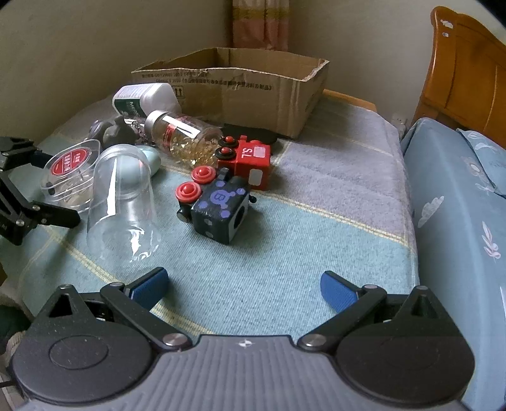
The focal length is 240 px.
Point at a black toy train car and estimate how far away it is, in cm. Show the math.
Pixel: (213, 201)
Edge pixels: (184, 182), (243, 219)
Apparent span = sqrt((243 - 184)**2 + (219 - 182)**2) = 70 px
True span ~ 5.0 cm
Distance = focal length * true span / apparent span = 240 * 5.0 / 70 = 17.1 cm
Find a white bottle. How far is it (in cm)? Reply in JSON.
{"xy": [136, 100], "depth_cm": 24.1}
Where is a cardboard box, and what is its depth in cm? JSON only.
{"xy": [271, 90], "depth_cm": 23.1}
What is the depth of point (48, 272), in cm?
14.2
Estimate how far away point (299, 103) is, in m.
0.231
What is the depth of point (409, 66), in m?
0.770
